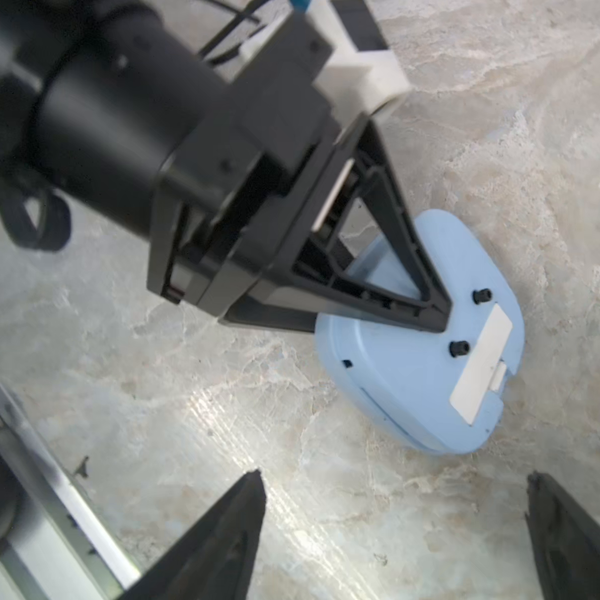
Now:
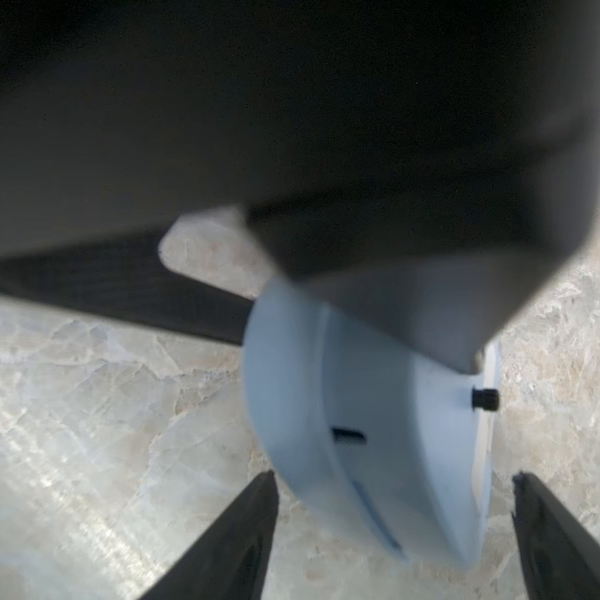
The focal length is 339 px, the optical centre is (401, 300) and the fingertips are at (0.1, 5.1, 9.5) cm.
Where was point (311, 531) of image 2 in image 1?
[425, 507]
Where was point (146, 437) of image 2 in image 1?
[298, 430]
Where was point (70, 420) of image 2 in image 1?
[257, 421]
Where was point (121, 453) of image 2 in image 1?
[285, 442]
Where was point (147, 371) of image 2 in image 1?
[292, 386]
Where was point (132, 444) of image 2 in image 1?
[290, 435]
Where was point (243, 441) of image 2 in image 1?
[359, 431]
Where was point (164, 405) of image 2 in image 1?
[305, 408]
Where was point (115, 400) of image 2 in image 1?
[278, 407]
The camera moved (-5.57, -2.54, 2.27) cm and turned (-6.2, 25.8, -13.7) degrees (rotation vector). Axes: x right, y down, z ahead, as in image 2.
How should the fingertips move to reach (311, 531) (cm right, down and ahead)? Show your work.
Match in image 1: (425, 507)
Lens distortion: small
Corrected for the turn = (425, 507) rotated by (6.2, -25.8, 13.7) degrees = (221, 459)
Shift in x = 221 - 311 = -90 px
Pixels from centre = 221 - 401 = -180 px
Depth = (focal length × move right - pixels from centre × move ahead) / shift = (339 × (-5.57) - (-180) × 2.27) / (-90) = (-1888.23 - (-408.6)) / (-90) = -1479.63 / (-90) = 16.4 cm
Right of the camera ≈ -4.4 cm
Down from the camera ≈ 10.5 cm
Offset = (right, down, depth) - fingertips = (-4.4, 10.5, 16.4) - (0.1, 5.1, 9.5) = (-4.5, 5.4, 6.9) cm
If I closed now, would that point be between the fingertips? no
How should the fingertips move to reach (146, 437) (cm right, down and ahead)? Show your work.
Match in image 1: (298, 430)
Lens distortion: small
Corrected for the turn = (298, 430) rotated by (6.2, -25.8, 13.7) degrees = (62, 366)
Shift in x = 62 - 146 = -84 px
Pixels from centre = 62 - 401 = -339 px
Depth = (focal length × move right - pixels from centre × move ahead) / shift = (339 × (-5.57) - (-339) × 2.27) / (-84) = (-1888.23 - (-769.53)) / (-84) = -1118.7 / (-84) = 13.3 cm
Right of the camera ≈ -10.0 cm
Down from the camera ≈ 5.0 cm
Offset = (right, down, depth) - fingertips = (-10.0, 5.0, 13.3) - (0.1, 5.1, 9.5) = (-10.1, -0.1, 3.8) cm
If I closed now, would that point be between the fingertips? no
